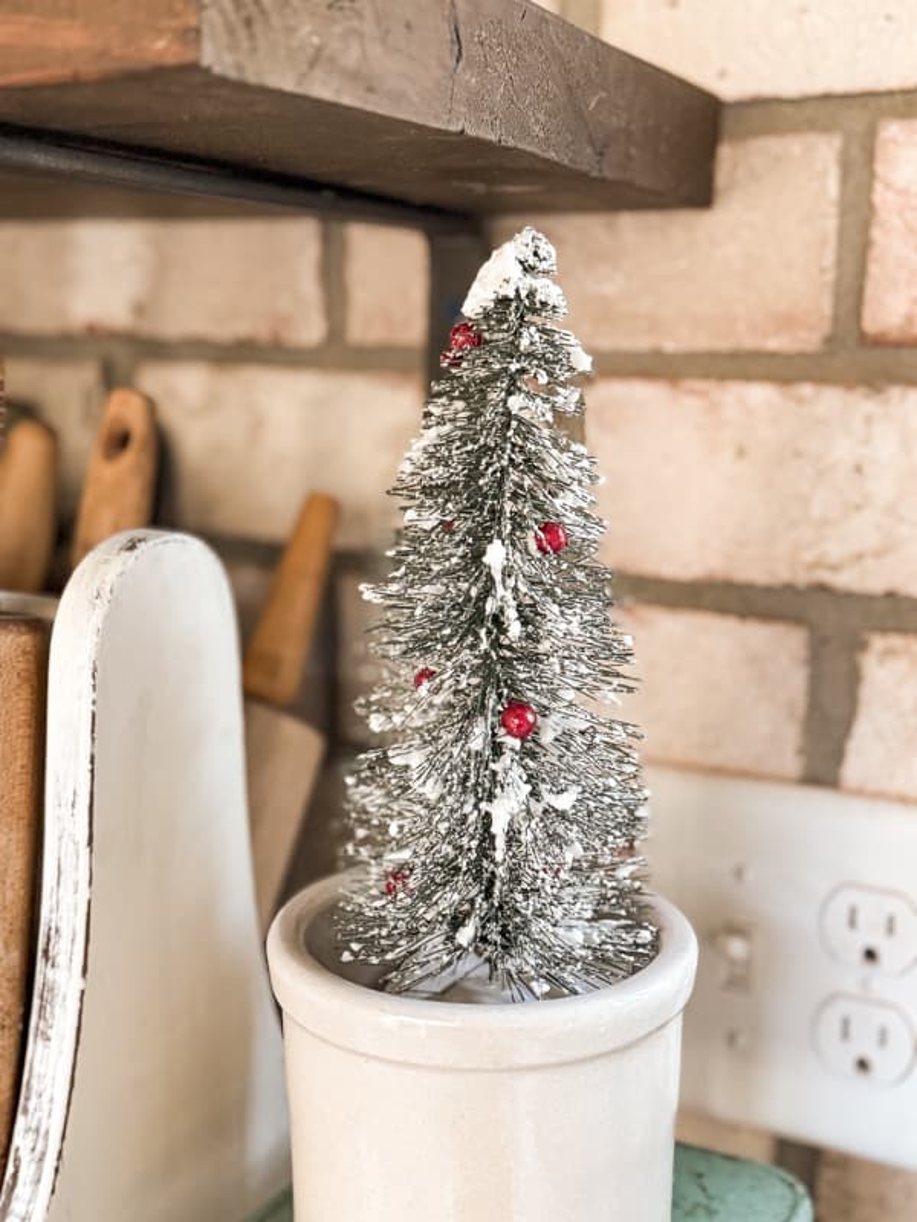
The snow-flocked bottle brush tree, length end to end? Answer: About 7.9in
